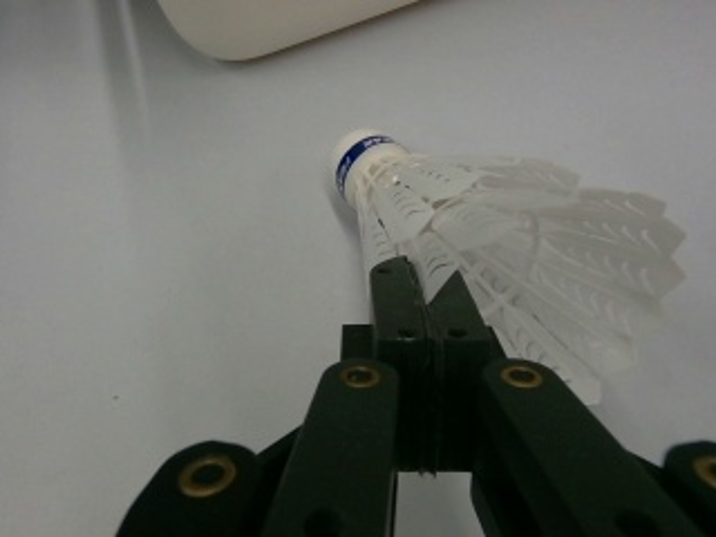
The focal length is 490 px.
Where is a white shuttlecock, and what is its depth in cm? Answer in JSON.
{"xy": [558, 249], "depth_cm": 13.3}
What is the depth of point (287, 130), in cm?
19.8
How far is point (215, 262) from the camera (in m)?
0.171
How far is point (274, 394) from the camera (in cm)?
14.6
